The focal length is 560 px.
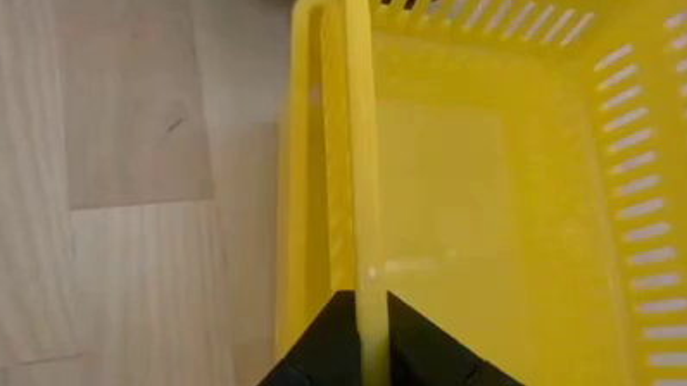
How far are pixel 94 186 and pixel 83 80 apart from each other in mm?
37

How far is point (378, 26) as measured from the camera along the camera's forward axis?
0.640 feet

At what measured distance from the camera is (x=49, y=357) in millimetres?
155

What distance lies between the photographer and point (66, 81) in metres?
0.178

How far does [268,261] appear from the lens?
18.9 cm

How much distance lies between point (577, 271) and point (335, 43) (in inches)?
4.34

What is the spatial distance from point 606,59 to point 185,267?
161 millimetres

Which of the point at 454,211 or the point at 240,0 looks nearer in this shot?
the point at 454,211

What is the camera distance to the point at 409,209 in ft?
0.591

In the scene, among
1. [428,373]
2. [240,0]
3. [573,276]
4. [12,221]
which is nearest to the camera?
[428,373]

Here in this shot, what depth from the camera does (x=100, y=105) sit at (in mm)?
181

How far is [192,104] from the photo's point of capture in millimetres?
194

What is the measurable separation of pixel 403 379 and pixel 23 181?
0.466ft

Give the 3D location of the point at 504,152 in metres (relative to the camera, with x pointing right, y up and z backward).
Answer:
(0.055, 0.014, -0.197)

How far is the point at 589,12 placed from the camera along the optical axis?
0.642 ft

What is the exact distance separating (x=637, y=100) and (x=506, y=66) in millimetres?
44

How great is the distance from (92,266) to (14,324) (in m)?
0.027

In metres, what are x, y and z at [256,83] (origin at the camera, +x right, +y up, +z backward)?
(-0.032, 0.040, -0.206)

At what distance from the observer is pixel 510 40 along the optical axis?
0.672 feet

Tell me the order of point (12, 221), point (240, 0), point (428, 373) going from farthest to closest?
point (240, 0)
point (12, 221)
point (428, 373)

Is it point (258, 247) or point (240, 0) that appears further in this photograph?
point (240, 0)

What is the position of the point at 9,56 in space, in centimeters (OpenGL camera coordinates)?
(-10.7, 4.4, -17.4)
